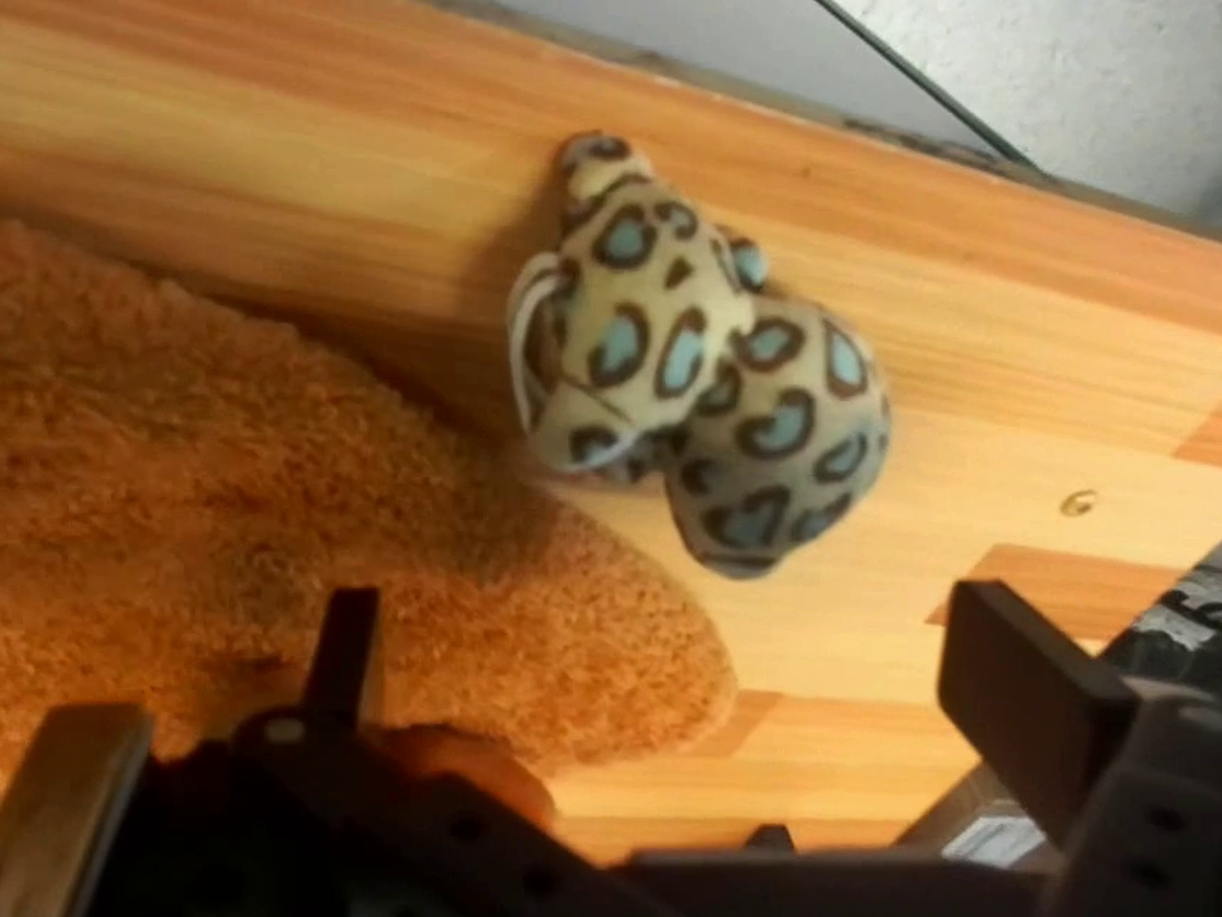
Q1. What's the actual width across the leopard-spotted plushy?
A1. 6.2 cm wide.

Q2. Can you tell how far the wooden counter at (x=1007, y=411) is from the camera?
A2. Roughly 21.0 cm from the viewpoint.

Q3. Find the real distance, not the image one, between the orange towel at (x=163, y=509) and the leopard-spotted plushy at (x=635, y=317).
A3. Looks like 8.0 cm.

